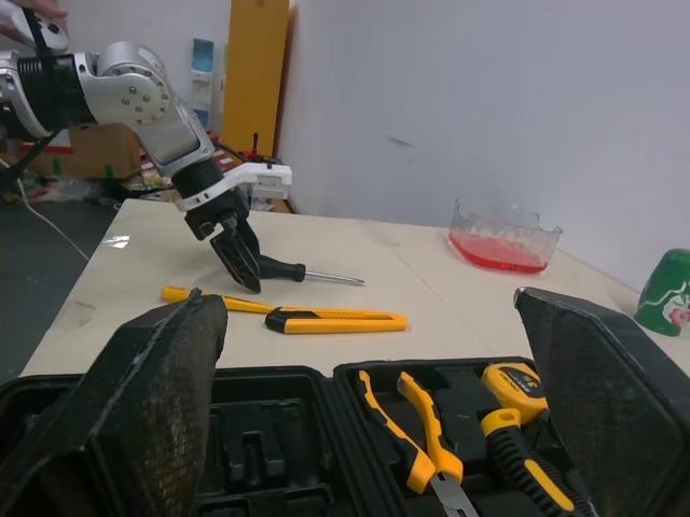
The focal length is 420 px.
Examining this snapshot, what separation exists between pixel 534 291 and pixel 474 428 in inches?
8.13

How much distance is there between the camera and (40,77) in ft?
1.04

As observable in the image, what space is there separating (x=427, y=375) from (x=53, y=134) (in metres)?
0.36

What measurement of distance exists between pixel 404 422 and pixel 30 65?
1.233 ft

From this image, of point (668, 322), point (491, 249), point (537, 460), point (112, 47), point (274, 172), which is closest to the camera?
point (537, 460)

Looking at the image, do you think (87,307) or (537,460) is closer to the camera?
(537,460)

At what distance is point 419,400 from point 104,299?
27.9 centimetres

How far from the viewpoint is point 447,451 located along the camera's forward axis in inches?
9.70

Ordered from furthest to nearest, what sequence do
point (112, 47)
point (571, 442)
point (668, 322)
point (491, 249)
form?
point (491, 249) → point (668, 322) → point (112, 47) → point (571, 442)

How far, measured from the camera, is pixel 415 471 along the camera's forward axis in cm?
22.7

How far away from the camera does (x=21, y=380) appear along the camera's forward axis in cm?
23.2

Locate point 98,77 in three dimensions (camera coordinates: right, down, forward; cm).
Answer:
(-19.4, -14.5, 32.7)

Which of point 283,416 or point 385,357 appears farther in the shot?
point 385,357

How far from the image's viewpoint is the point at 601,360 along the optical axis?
0.07 m

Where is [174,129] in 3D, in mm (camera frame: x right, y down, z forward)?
(-153, -117, 373)

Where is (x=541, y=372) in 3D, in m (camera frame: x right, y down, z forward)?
(0.042, 0.024, 0.091)

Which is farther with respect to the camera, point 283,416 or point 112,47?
point 112,47

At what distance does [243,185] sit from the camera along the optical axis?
1.385 ft

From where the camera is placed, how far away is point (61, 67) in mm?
323

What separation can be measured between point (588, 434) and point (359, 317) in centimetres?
34.0

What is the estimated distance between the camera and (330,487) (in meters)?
0.22

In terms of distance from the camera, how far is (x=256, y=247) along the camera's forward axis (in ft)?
1.44

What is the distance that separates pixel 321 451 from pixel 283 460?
22mm
